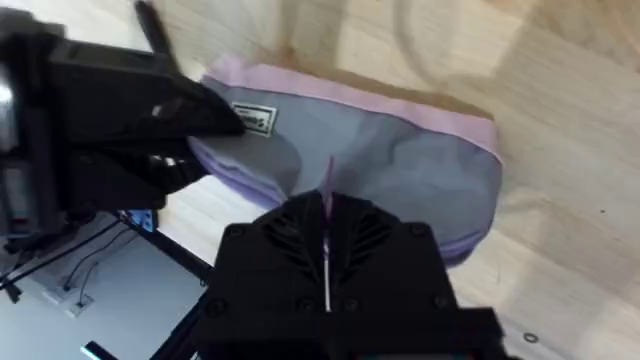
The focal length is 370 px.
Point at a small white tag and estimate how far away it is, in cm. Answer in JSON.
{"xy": [256, 115], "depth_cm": 24.6}
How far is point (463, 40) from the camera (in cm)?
22.1
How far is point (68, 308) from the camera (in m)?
2.235
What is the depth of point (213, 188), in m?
0.428
